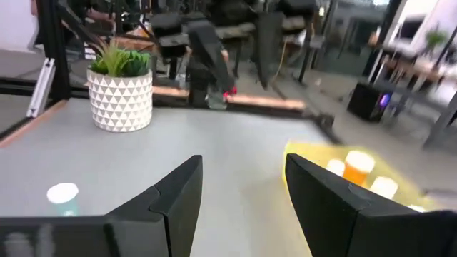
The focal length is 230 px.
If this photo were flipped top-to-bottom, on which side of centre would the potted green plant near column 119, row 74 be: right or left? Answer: Left.
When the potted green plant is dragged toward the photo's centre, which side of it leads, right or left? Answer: Right.
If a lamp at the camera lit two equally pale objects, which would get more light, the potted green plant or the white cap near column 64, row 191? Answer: The white cap.
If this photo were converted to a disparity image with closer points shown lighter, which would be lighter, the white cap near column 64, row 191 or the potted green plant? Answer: The white cap.
